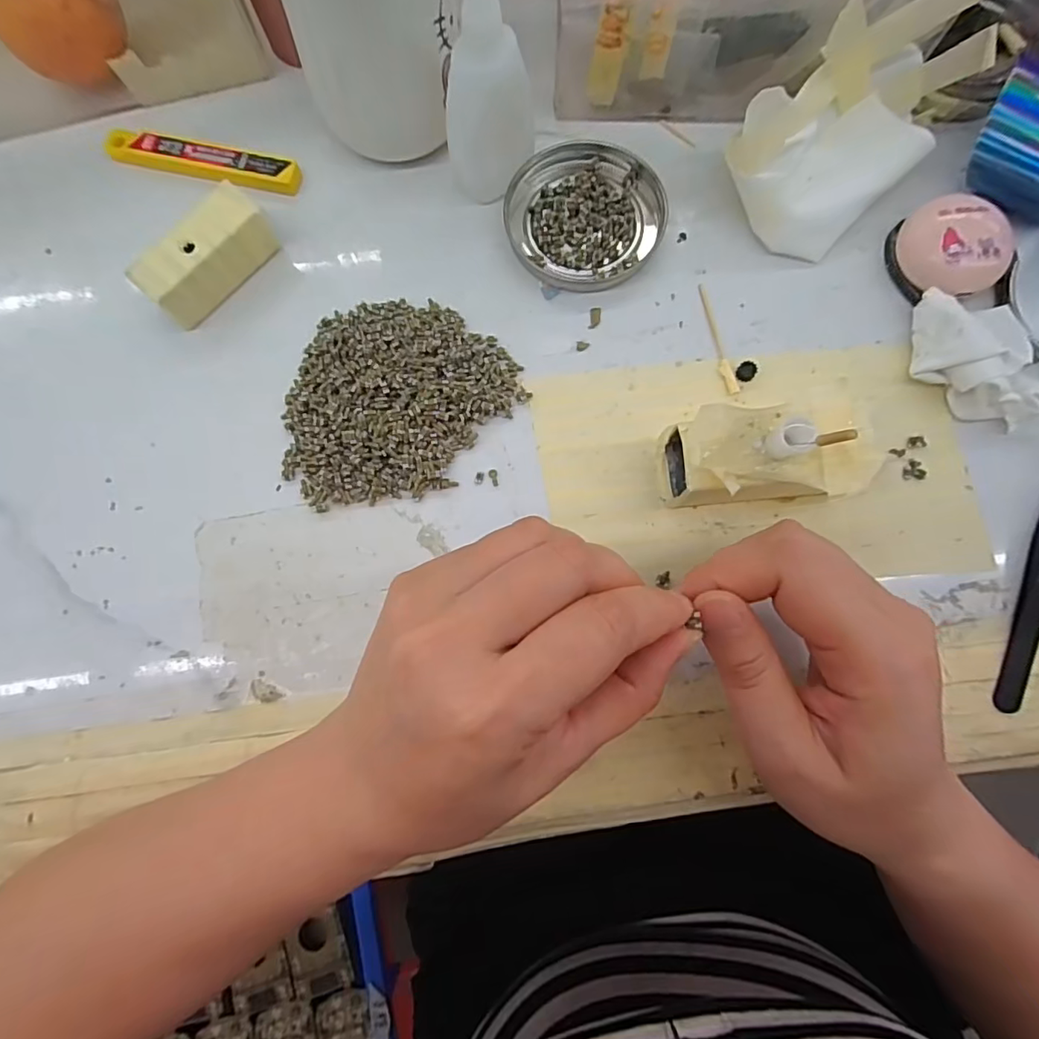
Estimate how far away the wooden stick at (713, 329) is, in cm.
26.1
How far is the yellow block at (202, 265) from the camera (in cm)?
25.9
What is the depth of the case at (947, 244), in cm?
25.5
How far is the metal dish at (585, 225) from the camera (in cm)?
27.1
